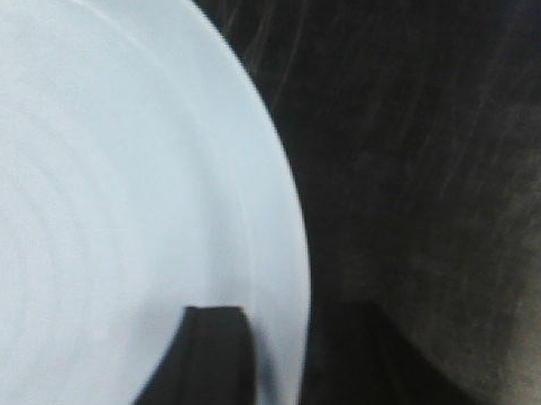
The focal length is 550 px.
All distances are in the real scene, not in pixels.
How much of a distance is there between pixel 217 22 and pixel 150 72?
24 millimetres

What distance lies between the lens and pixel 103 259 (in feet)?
0.46

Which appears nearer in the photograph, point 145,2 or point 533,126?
point 145,2

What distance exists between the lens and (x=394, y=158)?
15.0cm

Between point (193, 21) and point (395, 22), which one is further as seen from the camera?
point (395, 22)

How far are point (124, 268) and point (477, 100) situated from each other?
10.5 centimetres

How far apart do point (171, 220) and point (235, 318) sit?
0.05 meters

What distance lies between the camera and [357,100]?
0.500 ft

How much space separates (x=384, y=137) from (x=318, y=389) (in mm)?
68

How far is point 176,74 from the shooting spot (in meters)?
0.14

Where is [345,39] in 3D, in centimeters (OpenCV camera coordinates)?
(2.1, -4.6, 15.5)

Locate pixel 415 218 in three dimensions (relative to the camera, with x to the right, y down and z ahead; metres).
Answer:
(0.039, 0.004, 0.148)

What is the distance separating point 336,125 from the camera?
0.496 feet

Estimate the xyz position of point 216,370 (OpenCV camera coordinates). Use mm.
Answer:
(-8, 26, 86)

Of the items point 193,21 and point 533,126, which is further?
point 533,126

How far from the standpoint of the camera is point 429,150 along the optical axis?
0.15 metres

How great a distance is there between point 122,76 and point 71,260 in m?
0.05

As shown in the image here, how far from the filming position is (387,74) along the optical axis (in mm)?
154

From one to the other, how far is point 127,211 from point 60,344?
36mm

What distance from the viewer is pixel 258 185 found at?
4.94 inches

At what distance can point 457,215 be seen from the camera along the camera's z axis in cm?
14.9
